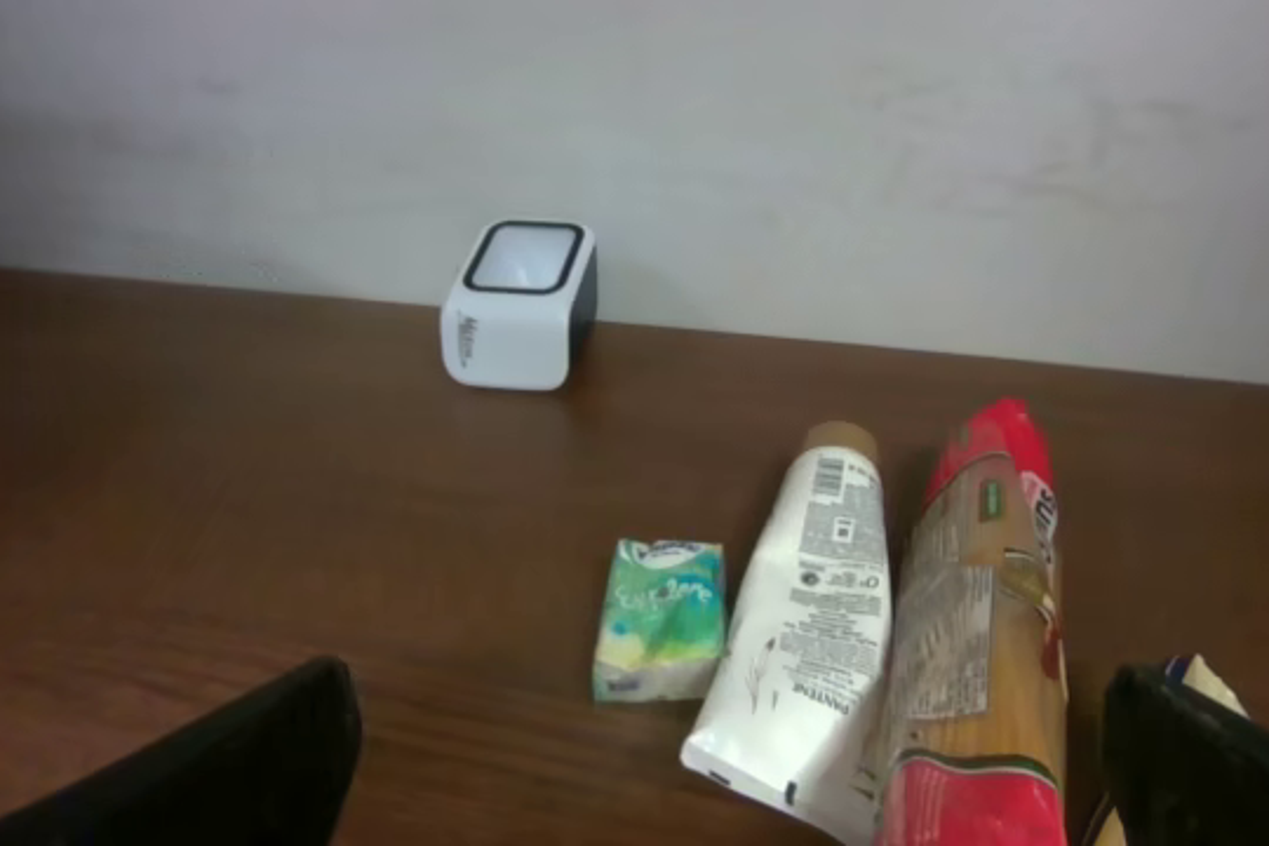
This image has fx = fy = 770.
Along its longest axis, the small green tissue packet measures 7 centimetres.
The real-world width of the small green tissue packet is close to 5 centimetres.
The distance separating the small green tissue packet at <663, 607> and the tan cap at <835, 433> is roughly 14 centimetres.
